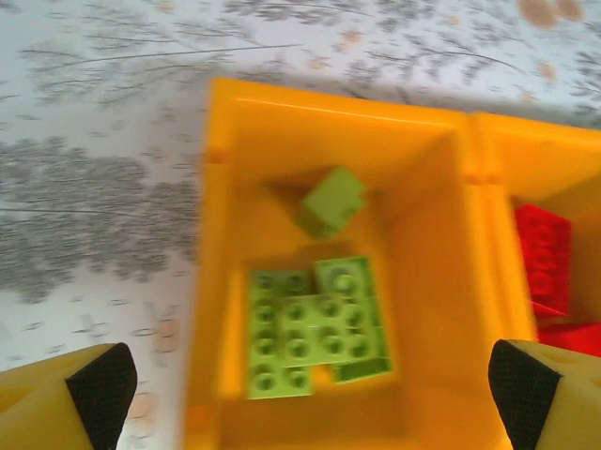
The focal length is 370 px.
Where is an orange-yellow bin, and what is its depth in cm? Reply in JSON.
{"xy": [274, 138], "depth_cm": 16.9}
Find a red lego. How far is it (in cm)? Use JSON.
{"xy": [543, 232], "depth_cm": 23.0}
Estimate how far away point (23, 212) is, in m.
0.19
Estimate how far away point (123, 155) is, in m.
0.21
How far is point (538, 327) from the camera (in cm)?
22.0
